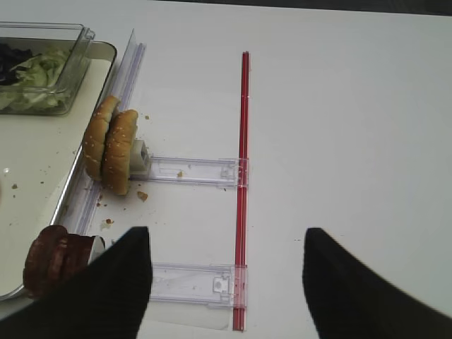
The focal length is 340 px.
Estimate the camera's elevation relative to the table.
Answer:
~336 mm
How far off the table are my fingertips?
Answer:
~221 mm
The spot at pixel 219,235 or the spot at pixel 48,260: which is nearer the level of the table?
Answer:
the spot at pixel 219,235
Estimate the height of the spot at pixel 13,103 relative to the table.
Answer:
~20 mm
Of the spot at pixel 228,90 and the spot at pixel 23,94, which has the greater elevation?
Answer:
the spot at pixel 23,94
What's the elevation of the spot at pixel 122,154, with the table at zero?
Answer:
~71 mm
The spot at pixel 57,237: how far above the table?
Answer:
~58 mm
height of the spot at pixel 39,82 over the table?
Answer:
~31 mm
